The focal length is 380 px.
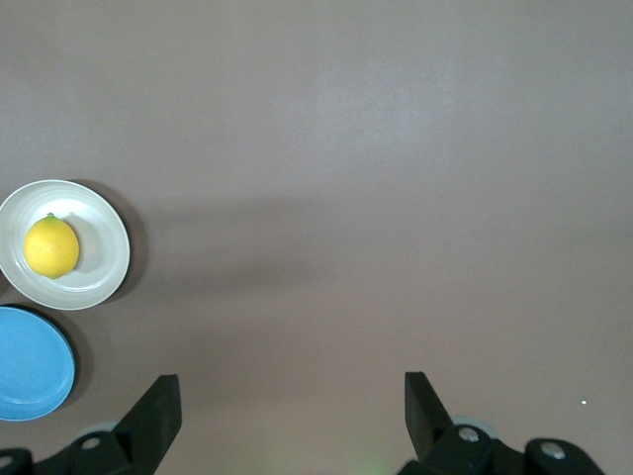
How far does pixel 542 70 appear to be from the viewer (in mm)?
540

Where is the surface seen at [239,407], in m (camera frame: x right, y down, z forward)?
(-0.135, 0.286, 0.649)

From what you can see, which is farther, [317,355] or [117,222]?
[317,355]

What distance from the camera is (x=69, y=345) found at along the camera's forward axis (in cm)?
60.4

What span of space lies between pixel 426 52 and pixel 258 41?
0.235 meters

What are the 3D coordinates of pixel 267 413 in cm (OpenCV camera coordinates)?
(-8.8, 29.8, 65.2)

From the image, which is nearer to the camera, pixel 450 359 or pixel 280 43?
pixel 280 43

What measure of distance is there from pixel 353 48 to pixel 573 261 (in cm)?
47.1

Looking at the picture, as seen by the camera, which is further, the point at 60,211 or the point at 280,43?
the point at 60,211

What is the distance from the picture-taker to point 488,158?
1.857ft

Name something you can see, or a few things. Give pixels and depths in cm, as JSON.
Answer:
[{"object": "lemon", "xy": [52, 246], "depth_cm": 52.0}]

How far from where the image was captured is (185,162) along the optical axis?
561 millimetres

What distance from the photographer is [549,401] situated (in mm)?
655

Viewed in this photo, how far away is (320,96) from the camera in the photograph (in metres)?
0.544

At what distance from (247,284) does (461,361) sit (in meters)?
0.376

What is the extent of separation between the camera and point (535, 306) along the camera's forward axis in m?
0.617

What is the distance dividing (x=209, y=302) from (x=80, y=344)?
0.749 ft

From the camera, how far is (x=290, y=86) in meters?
0.540
